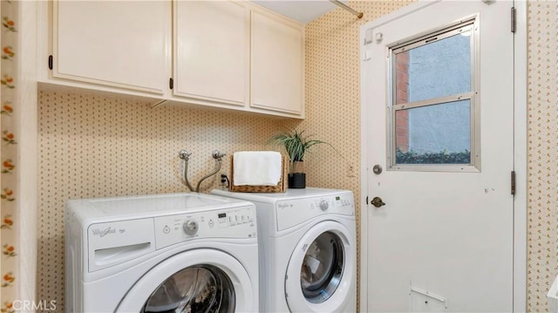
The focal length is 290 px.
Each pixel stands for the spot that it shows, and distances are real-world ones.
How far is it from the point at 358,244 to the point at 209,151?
48.0 inches

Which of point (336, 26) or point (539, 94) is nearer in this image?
point (539, 94)

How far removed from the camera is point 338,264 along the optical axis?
1.84 meters

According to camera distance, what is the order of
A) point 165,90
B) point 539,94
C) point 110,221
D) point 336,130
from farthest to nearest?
point 336,130
point 165,90
point 539,94
point 110,221

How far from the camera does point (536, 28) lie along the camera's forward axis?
1271 mm

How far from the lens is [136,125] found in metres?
1.83

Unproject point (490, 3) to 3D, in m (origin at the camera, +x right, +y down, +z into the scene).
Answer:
(1.00, -0.72, 1.39)

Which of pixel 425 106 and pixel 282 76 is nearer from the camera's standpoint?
pixel 425 106

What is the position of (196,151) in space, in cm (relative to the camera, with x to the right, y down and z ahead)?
(-58, -4, 207)

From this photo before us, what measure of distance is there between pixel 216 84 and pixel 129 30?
533 millimetres

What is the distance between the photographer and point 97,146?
169 centimetres

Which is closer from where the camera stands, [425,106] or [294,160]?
[425,106]

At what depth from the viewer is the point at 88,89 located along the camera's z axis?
1.44m

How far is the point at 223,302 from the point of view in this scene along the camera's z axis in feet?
4.36

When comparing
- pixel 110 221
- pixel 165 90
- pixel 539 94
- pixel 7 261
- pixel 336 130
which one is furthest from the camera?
pixel 336 130

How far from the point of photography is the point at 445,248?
60.4 inches

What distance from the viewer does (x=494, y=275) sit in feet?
4.50

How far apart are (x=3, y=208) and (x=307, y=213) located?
54.1 inches

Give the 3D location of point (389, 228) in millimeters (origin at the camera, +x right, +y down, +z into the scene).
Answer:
(660, 433, 1762)

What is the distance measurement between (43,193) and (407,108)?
2.04 m

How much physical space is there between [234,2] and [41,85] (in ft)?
3.89

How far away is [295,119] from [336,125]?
0.43m

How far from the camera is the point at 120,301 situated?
0.97 metres
